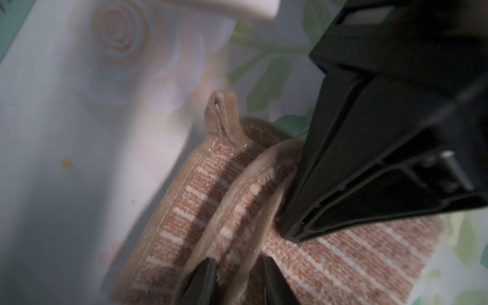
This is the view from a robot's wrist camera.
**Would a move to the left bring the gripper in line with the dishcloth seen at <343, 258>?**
no

